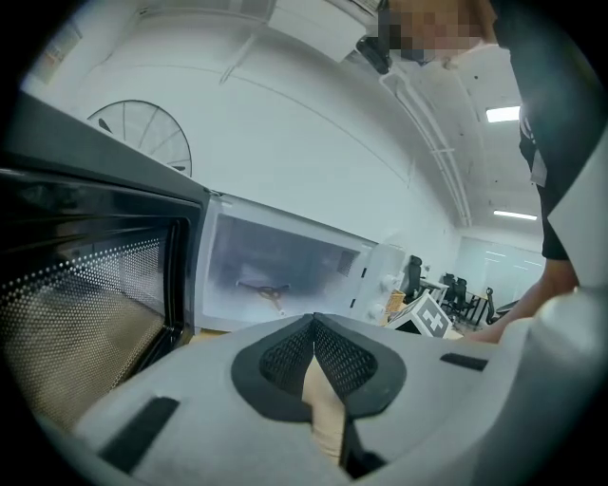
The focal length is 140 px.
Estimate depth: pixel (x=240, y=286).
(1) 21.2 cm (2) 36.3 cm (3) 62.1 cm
2
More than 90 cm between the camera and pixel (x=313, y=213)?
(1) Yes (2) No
1
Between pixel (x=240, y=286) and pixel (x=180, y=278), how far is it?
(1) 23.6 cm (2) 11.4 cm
1
